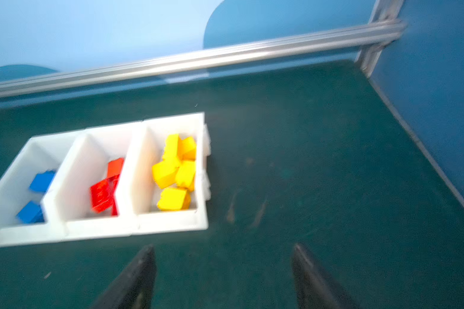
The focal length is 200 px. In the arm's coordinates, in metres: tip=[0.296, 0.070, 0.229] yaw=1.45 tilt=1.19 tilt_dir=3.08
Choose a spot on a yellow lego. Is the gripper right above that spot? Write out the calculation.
Yellow lego: pixel (187, 171)
Spot straight below the gripper: (241, 302)
Offset right in the image ≈ -0.081 m
Offset up in the image ≈ 0.176 m
Image right, in the arm's axes = (cos(yaw), sin(yaw)) = (cos(1.45), sin(1.45)) = (0.121, 0.993)
Image up, in the arm's axes = (-sin(yaw), cos(yaw)) = (-0.993, 0.121)
Move = offset right · image right + offset up · image up = -0.081 · (0.121, 0.993) + 0.176 · (-0.993, 0.121) = (-0.185, -0.059) m
New position = tip + move = (0.296, 0.070) + (-0.185, -0.059) = (0.111, 0.011) m
Distance to move = √((-0.185)² + (-0.059)²) = 0.194 m
Lined up (within 0.02 m)? 0.194 ≥ 0.02, so no
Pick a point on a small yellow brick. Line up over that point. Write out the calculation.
Small yellow brick: pixel (165, 170)
Spot straight below the gripper: (241, 302)
Offset right in the image ≈ -0.121 m
Offset up in the image ≈ 0.180 m
Image right, in the arm's axes = (cos(yaw), sin(yaw)) = (cos(1.45), sin(1.45)) = (0.121, 0.993)
Image up, in the arm's axes = (-sin(yaw), cos(yaw)) = (-0.993, 0.121)
Move = offset right · image right + offset up · image up = -0.121 · (0.121, 0.993) + 0.180 · (-0.993, 0.121) = (-0.193, -0.098) m
New position = tip + move = (0.296, 0.070) + (-0.193, -0.098) = (0.103, -0.028) m
Distance to move = √((-0.193)² + (-0.098)²) = 0.216 m
Lined up before moving (within 0.02 m)? 0.216 ≥ 0.02, so no
